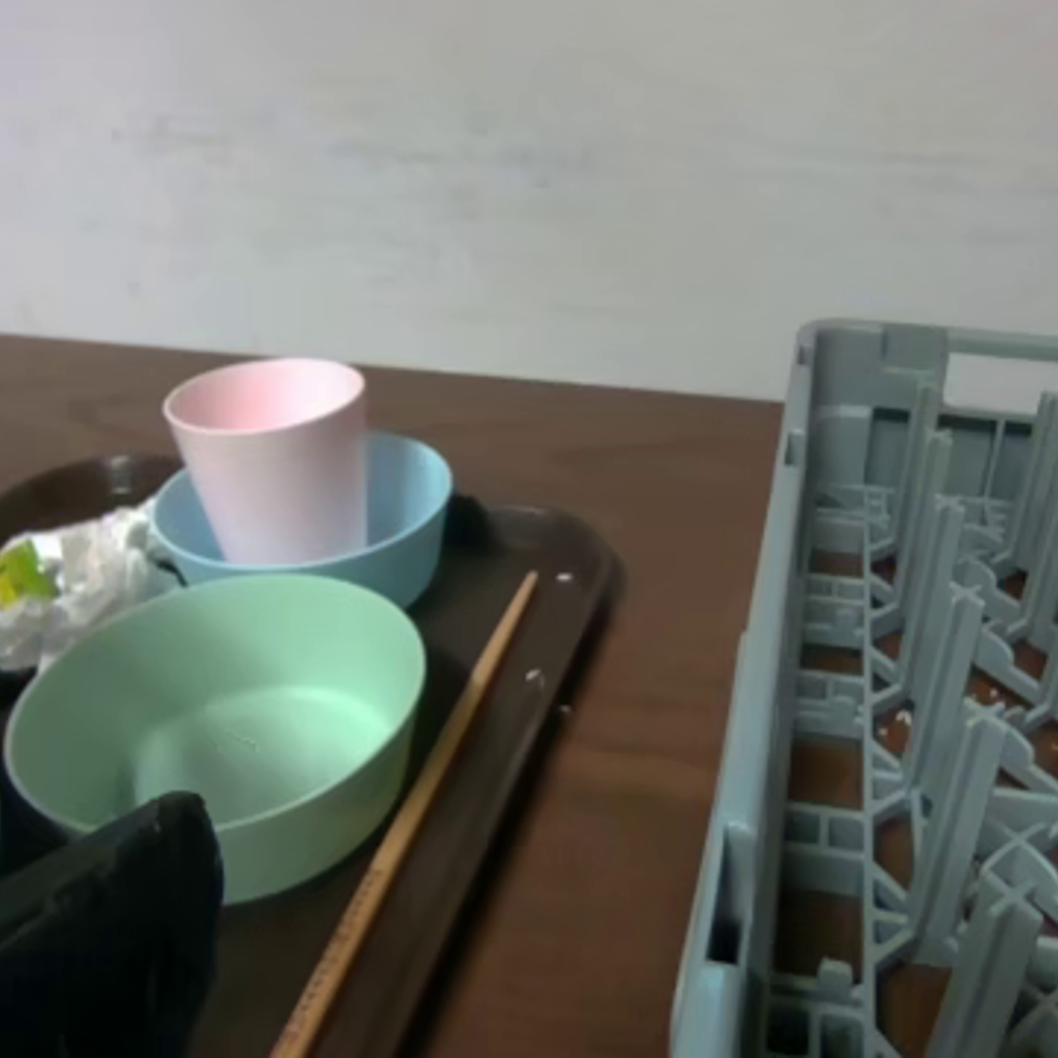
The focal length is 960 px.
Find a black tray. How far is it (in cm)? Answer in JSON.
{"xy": [509, 542], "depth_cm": 44.9}
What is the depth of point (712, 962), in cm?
15.9
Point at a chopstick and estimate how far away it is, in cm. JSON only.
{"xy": [354, 927], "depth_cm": 26.7}
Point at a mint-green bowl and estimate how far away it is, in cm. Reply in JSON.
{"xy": [236, 695], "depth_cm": 33.9}
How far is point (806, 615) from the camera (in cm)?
39.3
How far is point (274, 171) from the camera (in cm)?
59.6
